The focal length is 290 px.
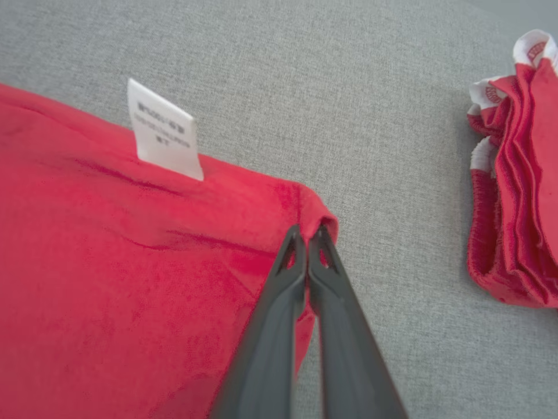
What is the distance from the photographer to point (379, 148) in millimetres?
175

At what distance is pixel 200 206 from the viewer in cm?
13.8

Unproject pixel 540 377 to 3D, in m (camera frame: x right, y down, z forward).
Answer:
(0.153, 0.098, 0.153)

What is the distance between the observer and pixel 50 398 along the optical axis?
0.116 meters

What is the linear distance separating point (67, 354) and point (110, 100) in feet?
0.410

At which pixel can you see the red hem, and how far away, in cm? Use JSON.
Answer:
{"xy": [70, 262], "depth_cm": 13.0}

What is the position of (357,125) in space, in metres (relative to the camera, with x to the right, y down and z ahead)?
(0.049, -0.053, 0.177)

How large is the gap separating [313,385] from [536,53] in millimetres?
211

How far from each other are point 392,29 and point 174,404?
0.898 ft

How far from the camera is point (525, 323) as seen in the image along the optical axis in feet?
0.521

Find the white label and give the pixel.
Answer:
(162, 134)

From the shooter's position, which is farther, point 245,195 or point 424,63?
point 424,63

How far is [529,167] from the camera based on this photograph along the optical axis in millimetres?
132

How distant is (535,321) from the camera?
0.526ft

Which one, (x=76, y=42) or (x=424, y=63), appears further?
(x=424, y=63)

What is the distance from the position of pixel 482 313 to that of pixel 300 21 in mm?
222

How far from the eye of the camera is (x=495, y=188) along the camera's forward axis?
0.166 meters

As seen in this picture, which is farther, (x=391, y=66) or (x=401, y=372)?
(x=391, y=66)

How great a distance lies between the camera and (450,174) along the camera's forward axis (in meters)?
0.177
